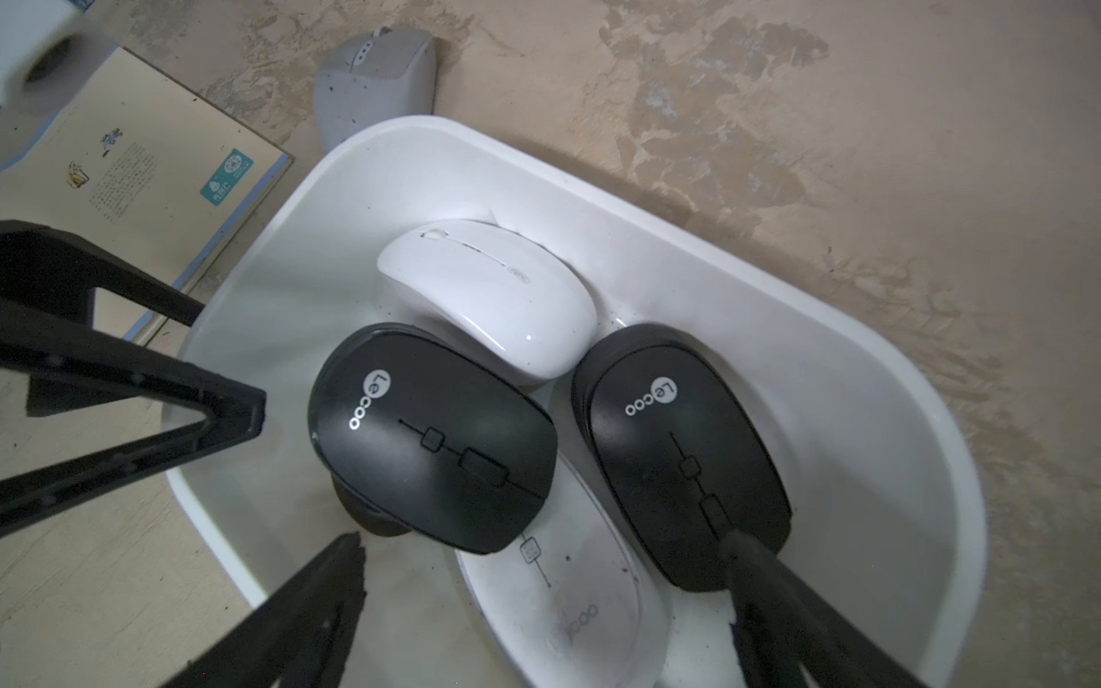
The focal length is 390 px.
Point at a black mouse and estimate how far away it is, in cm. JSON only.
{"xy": [433, 442], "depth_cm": 13.1}
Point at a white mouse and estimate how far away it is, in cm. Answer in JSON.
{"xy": [487, 278], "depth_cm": 16.6}
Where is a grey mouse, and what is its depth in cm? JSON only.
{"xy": [376, 77], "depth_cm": 22.3}
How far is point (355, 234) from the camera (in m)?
0.19
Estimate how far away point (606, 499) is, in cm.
16.1
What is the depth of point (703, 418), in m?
0.14
